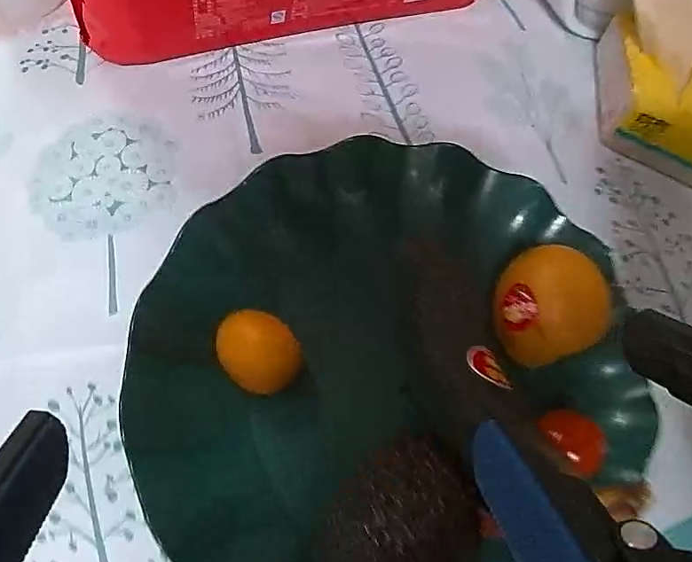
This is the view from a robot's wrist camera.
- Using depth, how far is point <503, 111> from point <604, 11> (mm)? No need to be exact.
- 135 millimeters
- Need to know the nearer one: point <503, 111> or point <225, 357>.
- Point <225, 357>
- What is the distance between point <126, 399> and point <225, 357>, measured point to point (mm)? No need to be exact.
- 44 millimeters
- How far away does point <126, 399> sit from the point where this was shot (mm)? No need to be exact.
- 199 millimeters
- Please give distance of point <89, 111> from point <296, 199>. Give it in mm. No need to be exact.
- 144 millimeters
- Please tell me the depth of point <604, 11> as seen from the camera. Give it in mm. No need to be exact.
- 341 millimeters
